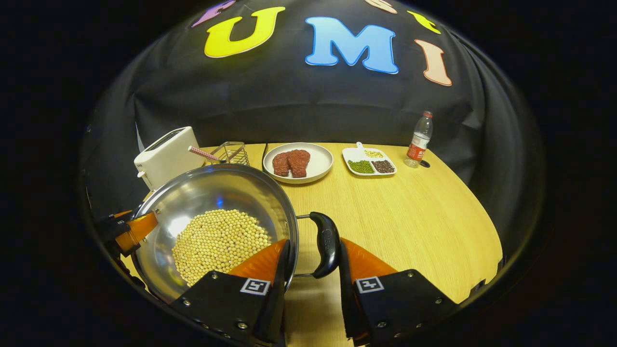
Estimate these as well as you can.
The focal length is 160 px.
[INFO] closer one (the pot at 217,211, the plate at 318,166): The pot
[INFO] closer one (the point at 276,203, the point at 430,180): The point at 276,203
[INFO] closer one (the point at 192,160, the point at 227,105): The point at 192,160
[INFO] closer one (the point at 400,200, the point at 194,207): The point at 194,207
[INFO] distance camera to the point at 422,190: 37 cm
